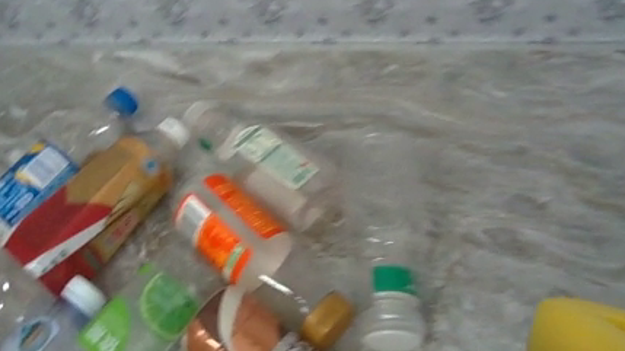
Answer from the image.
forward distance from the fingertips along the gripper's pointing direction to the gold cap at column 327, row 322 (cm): 21.4
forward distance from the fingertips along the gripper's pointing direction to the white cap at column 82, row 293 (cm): 25.9
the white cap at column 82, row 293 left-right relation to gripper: left
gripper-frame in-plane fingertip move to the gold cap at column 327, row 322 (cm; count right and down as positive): [5.5, 21.4]
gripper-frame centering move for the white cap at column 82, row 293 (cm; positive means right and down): [-12.1, 23.0]
